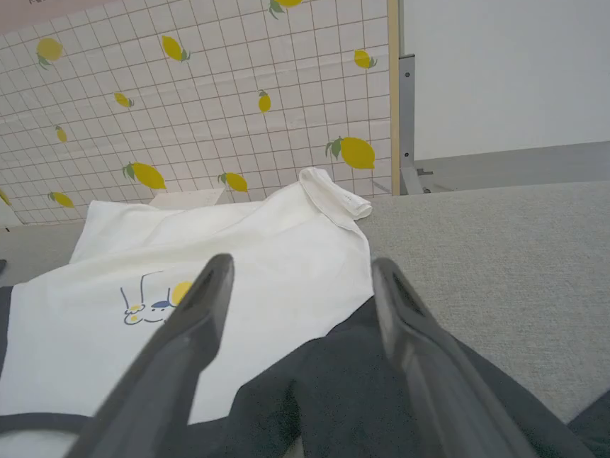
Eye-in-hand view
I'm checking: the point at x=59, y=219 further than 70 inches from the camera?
no
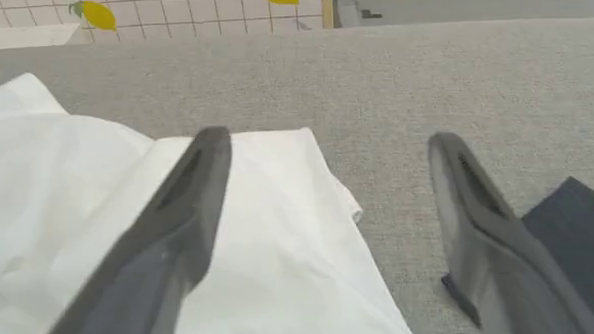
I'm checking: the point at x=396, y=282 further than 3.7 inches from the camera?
yes
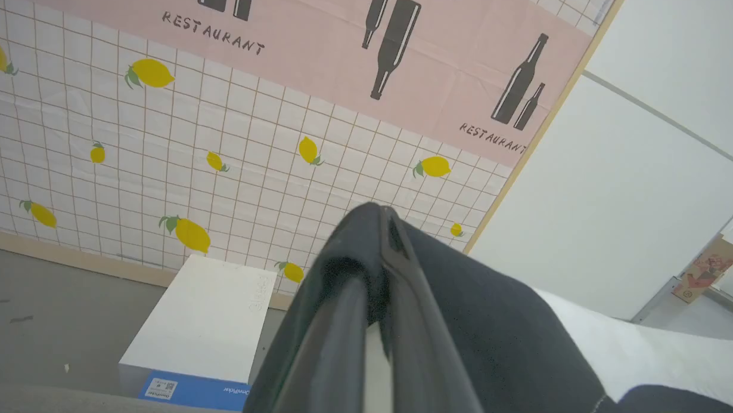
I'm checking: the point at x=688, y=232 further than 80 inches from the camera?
no
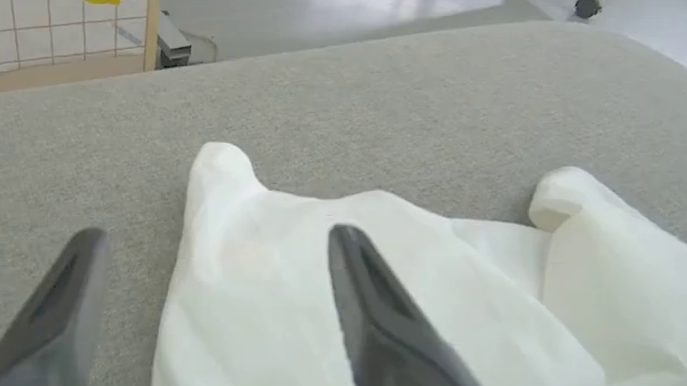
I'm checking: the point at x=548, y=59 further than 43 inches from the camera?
no
